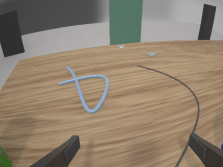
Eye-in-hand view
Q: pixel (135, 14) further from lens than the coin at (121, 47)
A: yes
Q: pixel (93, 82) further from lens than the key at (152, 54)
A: no
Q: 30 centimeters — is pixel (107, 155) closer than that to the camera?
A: yes
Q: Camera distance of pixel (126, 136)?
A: 17.4 centimeters
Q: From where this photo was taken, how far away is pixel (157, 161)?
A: 14.1 centimeters
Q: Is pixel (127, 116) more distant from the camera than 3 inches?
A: yes
